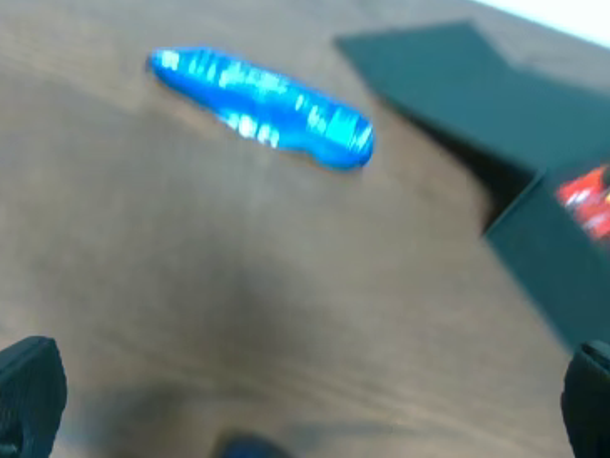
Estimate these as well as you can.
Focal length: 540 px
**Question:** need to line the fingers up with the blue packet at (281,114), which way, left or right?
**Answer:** left

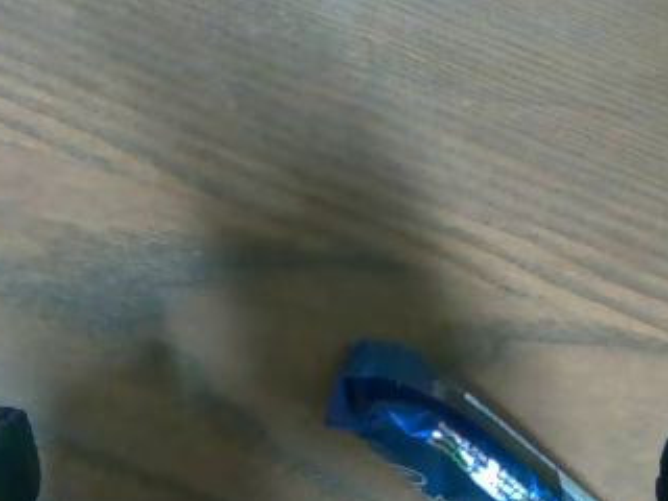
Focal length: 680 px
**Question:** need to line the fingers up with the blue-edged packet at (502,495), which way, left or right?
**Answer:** right

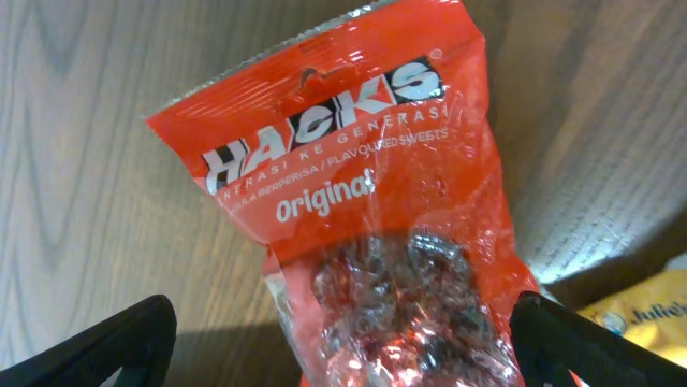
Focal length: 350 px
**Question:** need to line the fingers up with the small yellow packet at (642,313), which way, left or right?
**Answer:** right

